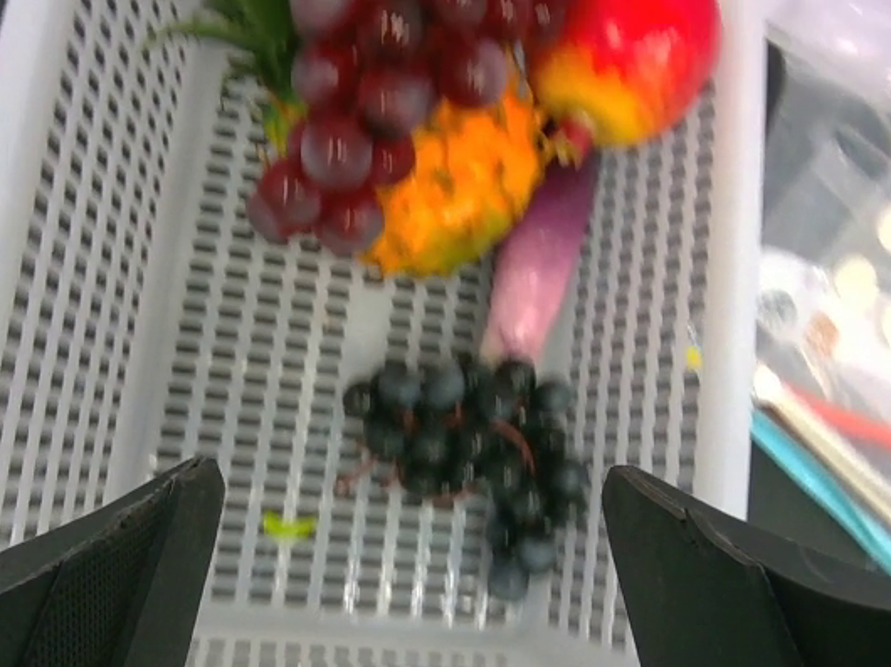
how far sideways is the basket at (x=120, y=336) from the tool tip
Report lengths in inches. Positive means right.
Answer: -4.7
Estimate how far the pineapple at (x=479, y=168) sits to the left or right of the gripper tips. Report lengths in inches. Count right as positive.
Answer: 0.9
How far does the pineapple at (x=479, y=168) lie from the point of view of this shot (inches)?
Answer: 9.5
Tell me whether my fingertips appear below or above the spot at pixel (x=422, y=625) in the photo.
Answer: above
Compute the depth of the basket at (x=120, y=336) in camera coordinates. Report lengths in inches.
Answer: 10.4
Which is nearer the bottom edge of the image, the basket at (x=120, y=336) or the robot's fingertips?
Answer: the robot's fingertips
